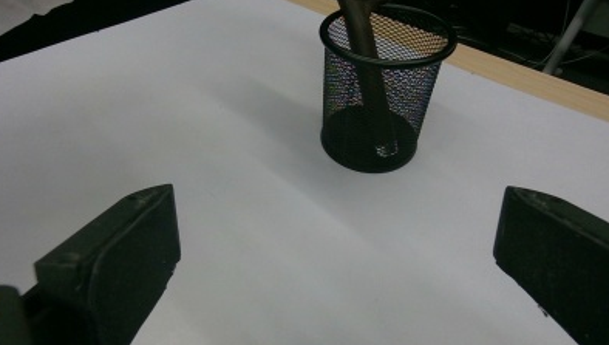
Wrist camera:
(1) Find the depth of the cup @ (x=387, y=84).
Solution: 21.3cm
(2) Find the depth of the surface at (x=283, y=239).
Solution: 23.0cm
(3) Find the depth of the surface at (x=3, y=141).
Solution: 29.7cm
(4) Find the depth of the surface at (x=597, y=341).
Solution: 6.5cm
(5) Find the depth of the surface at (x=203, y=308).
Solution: 19.8cm
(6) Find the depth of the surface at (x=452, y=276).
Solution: 21.1cm
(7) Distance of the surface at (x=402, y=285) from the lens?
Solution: 20.7cm
